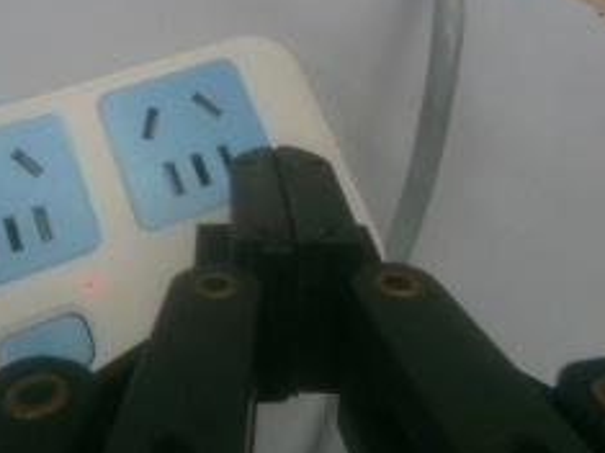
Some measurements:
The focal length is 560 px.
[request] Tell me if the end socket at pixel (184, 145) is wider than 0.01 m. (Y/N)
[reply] Y
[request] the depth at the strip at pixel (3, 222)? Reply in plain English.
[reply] Along the camera's viewing axis, the strip at pixel (3, 222) is 0.117 m out.
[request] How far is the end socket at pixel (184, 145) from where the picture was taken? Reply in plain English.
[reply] The camera is separated from the end socket at pixel (184, 145) by 0.126 m.
